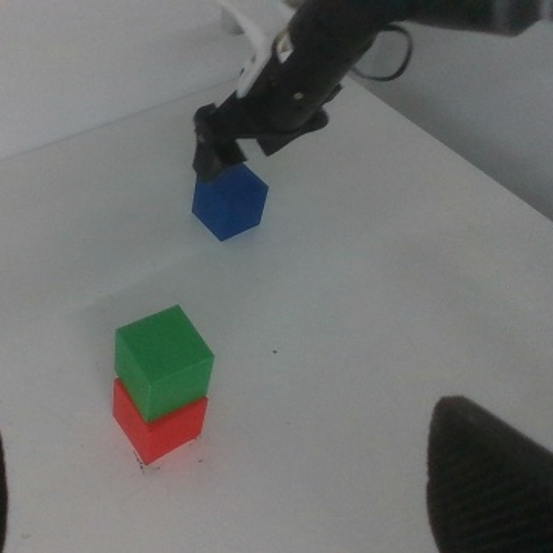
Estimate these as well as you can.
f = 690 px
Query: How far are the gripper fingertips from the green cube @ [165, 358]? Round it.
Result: Approximately 33 centimeters.
